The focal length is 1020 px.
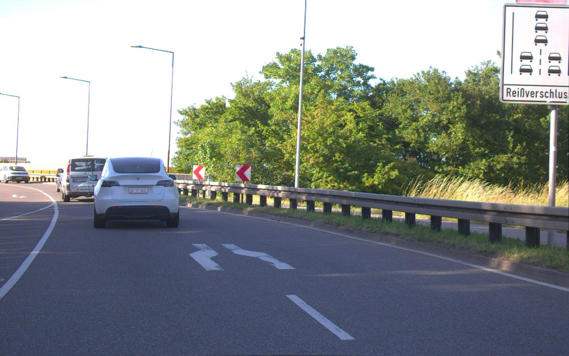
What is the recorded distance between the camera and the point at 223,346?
8.35m

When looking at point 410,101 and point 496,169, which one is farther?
point 410,101

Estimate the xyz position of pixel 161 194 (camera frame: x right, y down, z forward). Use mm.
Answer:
(-2654, 434, 22216)

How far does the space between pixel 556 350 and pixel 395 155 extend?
139 feet

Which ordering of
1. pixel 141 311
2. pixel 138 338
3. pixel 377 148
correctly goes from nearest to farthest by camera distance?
pixel 138 338, pixel 141 311, pixel 377 148

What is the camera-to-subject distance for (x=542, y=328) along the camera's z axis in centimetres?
931

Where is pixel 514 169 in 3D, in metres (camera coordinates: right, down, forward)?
(13.04, -0.28, 56.99)

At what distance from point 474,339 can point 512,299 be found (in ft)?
9.24

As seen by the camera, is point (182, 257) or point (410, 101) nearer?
point (182, 257)

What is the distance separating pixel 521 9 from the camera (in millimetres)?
16424

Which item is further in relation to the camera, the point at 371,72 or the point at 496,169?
the point at 371,72

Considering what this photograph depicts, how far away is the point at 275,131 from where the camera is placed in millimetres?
56705

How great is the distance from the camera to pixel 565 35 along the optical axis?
1639 cm

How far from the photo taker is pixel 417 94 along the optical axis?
199ft

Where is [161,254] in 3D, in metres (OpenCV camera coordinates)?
(-1.98, 1.31, 16.60)

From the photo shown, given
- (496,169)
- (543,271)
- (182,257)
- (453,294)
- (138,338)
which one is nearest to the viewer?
(138,338)

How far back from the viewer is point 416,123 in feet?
191

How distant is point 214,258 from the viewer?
16112 mm

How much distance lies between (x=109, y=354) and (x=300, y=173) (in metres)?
47.6

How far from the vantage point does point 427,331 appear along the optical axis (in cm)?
924

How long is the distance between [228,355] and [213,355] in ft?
0.40

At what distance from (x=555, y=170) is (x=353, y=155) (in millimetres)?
22511

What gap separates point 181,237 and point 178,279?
723 cm
